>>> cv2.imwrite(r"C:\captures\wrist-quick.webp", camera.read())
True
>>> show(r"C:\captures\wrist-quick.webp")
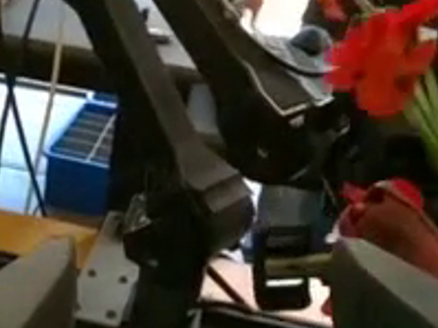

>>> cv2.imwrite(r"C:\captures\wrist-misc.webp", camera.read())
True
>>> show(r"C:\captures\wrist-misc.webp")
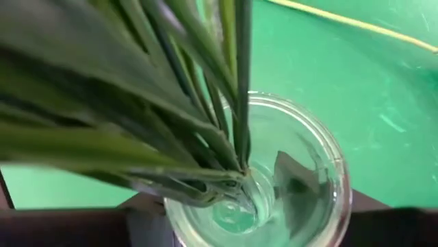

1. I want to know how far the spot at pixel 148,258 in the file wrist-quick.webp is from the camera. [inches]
Roughly 23.2 in from the viewpoint.
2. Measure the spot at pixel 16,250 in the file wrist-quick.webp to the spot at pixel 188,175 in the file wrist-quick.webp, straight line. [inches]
My estimate is 8.8 in.
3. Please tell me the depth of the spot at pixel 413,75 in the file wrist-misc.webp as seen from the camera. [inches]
The camera is 8.3 in from the spot at pixel 413,75 in the file wrist-misc.webp.
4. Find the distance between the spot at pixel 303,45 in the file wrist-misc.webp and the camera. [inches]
It's about 8.9 in away.
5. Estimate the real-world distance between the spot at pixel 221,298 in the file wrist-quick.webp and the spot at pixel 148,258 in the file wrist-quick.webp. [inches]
~4.0 in
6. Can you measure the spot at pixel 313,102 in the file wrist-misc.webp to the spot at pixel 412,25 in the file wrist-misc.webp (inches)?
It's about 5.3 in.
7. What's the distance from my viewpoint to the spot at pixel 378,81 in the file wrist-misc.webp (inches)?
Its depth is about 8.4 in.
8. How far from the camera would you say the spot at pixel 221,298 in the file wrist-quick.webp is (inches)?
The camera is 25.9 in from the spot at pixel 221,298 in the file wrist-quick.webp.
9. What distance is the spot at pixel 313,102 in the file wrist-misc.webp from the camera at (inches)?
Estimated at 8.3 in.
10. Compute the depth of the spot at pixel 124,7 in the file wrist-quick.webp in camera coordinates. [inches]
Looks like 22.7 in.
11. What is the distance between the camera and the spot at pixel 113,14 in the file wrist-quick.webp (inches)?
About 22.5 in.
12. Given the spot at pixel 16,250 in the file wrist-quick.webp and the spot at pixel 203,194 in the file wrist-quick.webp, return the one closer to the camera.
I'd say the spot at pixel 203,194 in the file wrist-quick.webp.
